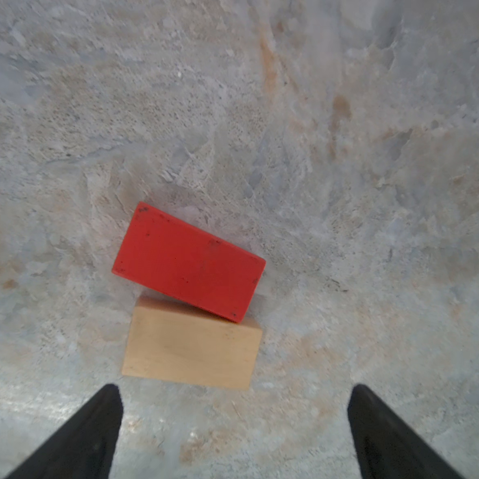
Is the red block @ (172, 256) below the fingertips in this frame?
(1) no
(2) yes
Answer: (1)
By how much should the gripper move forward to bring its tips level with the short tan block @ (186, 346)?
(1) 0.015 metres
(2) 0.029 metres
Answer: (2)
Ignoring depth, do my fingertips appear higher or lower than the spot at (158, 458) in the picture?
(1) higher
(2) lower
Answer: (1)
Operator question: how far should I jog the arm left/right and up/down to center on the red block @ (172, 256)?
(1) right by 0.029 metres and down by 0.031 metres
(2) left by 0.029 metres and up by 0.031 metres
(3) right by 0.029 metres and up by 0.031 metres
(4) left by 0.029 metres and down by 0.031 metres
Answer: (2)
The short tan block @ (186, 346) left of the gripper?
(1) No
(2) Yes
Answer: (2)
